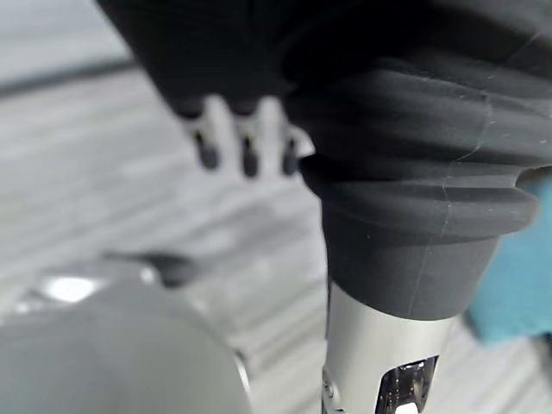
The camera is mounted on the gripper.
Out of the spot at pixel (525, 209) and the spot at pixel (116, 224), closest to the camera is the spot at pixel (525, 209).
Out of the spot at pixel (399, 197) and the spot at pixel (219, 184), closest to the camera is the spot at pixel (399, 197).
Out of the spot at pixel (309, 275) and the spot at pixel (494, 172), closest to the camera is the spot at pixel (494, 172).
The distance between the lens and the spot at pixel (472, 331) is 28.5 inches.
